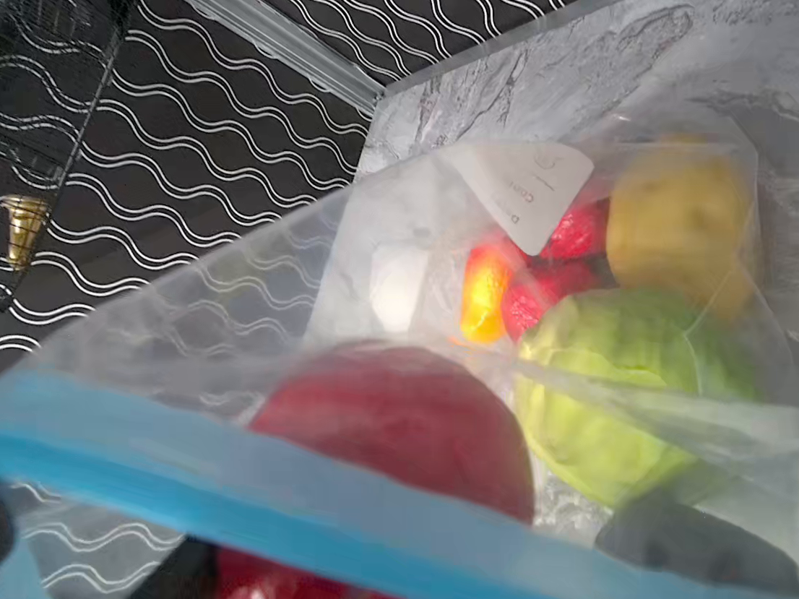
**Give the lateral move that would center the gripper on the green cabbage at (x=607, y=391). Round it. Answer in a sentence.**
I need to move sideways to line up with the green cabbage at (x=607, y=391), and the move is 7 centimeters right.

**State the lateral offset of the yellow potato at (x=676, y=235) with respect to the gripper tips. Round it. Answer in a sentence.**
The left/right gap between the gripper fingers and the yellow potato at (x=676, y=235) measures 12 centimeters right.

**Would the gripper still be short of the green cabbage at (x=607, y=391) after advancing 20 centimeters in the direction it points? Return a boolean.**
false

**Looking down the gripper's axis, how far ahead of the tips is the yellow potato at (x=676, y=235)? Round it. Answer in a sentence.**
The approach-axis offset between the TCP and the yellow potato at (x=676, y=235) is 14 centimeters.

